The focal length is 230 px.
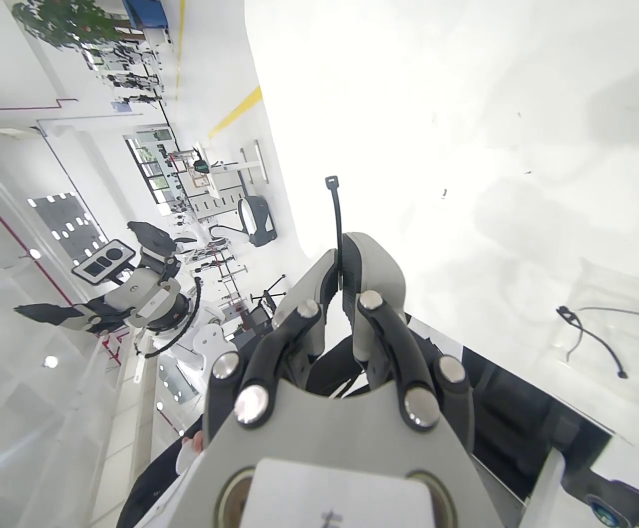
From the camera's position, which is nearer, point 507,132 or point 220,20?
point 507,132

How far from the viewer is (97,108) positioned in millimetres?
4478

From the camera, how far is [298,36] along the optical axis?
35.4 cm

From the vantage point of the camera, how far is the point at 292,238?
2634 millimetres

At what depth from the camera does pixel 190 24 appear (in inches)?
108.28

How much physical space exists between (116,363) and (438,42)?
7.085 m

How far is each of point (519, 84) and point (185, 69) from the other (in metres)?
5.156

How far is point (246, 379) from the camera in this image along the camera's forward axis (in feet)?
0.212

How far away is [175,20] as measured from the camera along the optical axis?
313.7 centimetres

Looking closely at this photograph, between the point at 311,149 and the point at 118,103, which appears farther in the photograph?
the point at 118,103

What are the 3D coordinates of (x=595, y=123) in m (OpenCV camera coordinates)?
(0.172, -0.082, 0.148)

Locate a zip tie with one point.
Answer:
(335, 209)

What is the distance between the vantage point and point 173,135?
17.003 ft

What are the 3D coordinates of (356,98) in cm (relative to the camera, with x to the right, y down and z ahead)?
(2.5, -20.4, 30.5)

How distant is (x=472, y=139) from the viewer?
211 millimetres

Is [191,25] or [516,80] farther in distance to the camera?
[191,25]

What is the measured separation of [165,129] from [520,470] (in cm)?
707.8

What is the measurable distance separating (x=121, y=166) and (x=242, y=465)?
6982 mm
